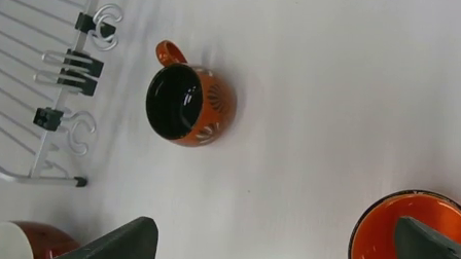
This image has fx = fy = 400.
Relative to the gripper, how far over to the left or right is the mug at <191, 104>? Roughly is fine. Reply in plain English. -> I'd say 9cm to the left.
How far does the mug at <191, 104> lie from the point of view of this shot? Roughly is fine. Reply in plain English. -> The depth is 43cm.
